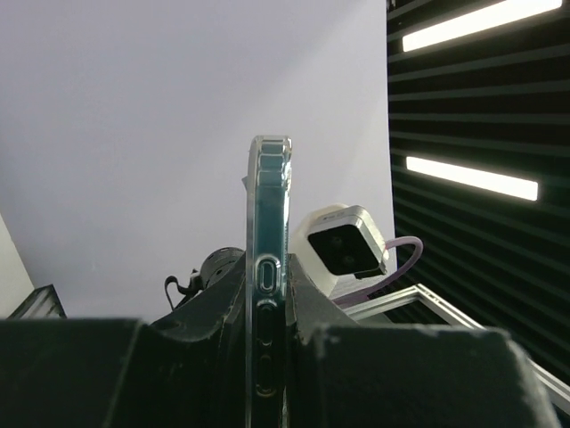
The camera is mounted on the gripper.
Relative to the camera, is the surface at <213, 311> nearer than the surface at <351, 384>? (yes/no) no
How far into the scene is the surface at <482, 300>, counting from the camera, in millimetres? 2615mm
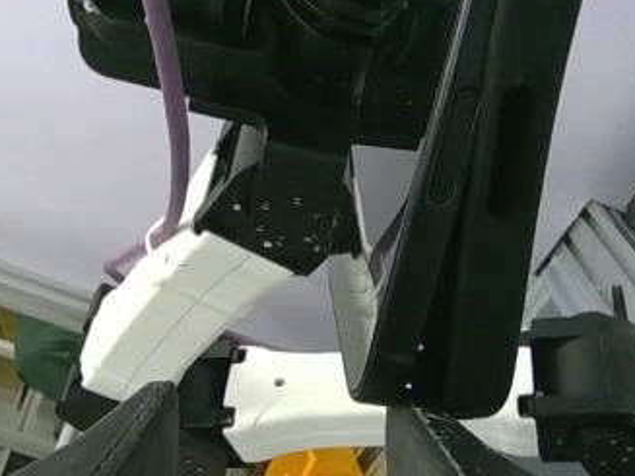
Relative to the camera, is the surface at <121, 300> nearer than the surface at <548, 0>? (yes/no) no
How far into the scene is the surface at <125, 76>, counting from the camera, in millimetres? 293mm
